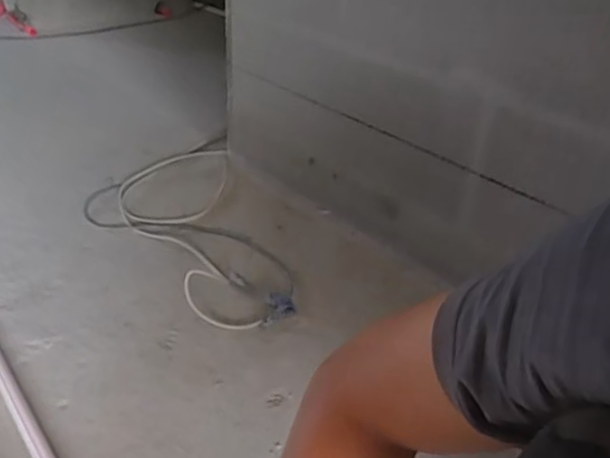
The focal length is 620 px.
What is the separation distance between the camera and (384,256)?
1.03 meters

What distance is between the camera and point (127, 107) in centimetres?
167.4

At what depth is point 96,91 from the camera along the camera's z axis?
5.589 ft

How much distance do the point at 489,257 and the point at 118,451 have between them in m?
0.56

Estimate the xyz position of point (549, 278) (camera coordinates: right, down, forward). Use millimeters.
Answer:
(100, 20, 254)

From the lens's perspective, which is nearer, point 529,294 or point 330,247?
point 529,294

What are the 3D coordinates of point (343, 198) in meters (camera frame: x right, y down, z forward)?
(0.068, -0.053, 1.099)

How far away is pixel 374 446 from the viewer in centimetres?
37.7

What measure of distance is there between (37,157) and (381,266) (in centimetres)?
82.6

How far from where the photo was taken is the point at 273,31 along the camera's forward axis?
1086 mm

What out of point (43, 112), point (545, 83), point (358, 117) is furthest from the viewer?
point (43, 112)

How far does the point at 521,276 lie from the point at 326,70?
84.5 cm

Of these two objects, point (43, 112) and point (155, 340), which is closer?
point (155, 340)

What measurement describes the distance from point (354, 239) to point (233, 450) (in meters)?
0.47

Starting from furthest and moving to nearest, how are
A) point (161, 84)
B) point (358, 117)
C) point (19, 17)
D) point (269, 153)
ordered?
point (19, 17) → point (161, 84) → point (269, 153) → point (358, 117)

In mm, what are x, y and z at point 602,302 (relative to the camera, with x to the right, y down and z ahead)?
(102, 25, 213)

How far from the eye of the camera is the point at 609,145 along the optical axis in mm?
718

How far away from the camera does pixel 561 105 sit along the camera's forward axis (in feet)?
2.41

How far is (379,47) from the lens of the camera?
37.97 inches

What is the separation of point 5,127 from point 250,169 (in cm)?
62.9

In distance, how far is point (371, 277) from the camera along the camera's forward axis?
40.57 inches

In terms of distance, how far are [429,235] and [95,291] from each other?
0.53 metres

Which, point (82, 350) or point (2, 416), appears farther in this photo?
point (82, 350)
